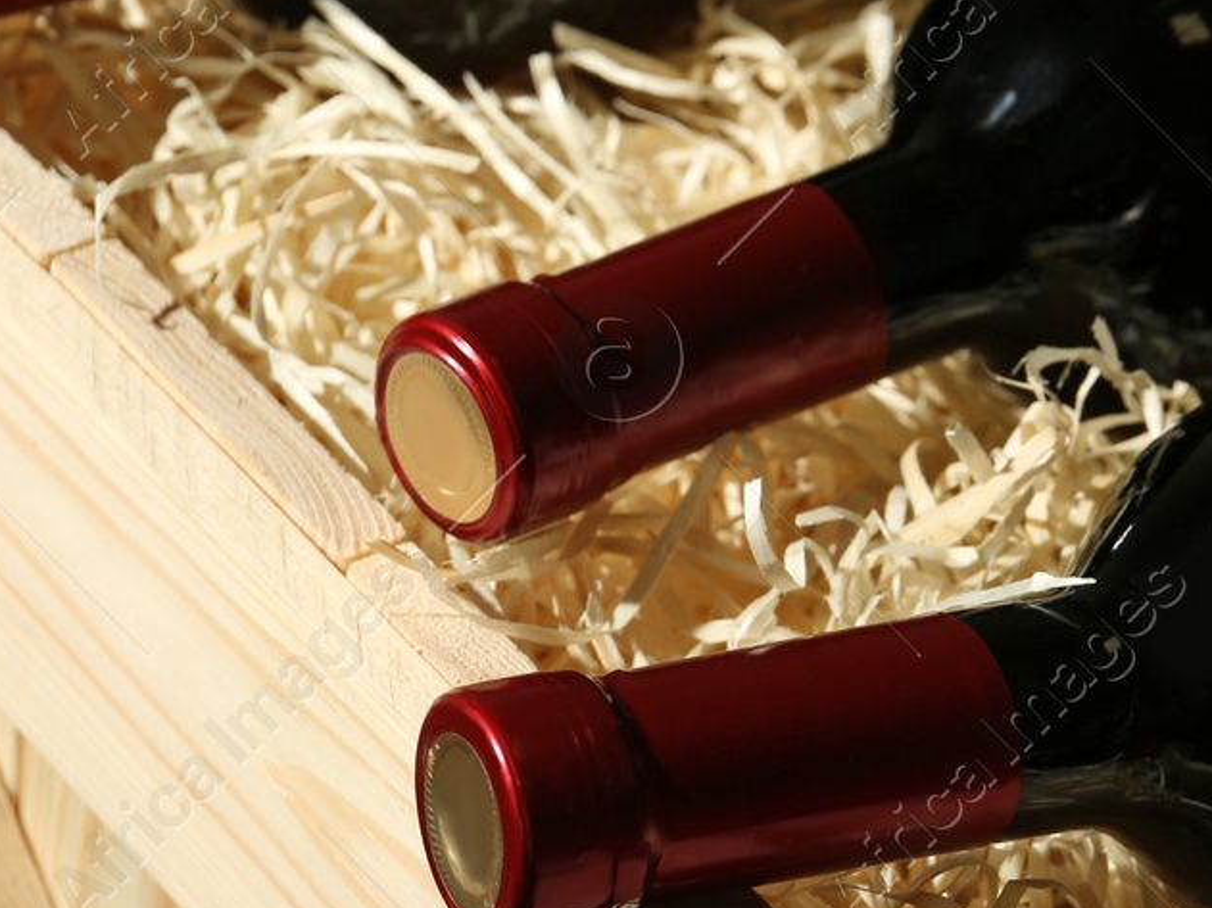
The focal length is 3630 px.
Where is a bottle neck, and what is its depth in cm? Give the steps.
Location: (711, 776)
Endpoints: (429, 824), (1013, 726)
Apparent span = √((1013 - 429)² + (824 - 726)²) = 592 px
Actual span ≈ 5.7 cm
Distance = focal length × actual span / apparent span = 3630 × 5.7 / 592 = 35.0 cm
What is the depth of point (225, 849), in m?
0.428
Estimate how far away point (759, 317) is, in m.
0.399
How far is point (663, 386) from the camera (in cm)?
38.9
